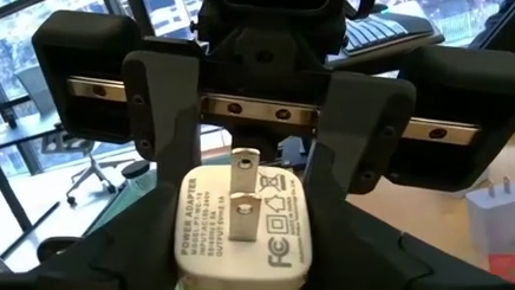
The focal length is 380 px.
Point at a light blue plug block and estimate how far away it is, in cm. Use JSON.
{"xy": [503, 216], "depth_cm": 32.7}
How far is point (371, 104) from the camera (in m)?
0.131
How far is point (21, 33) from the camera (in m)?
3.585
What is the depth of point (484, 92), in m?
0.144
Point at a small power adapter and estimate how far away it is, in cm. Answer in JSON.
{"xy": [241, 220], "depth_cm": 8.9}
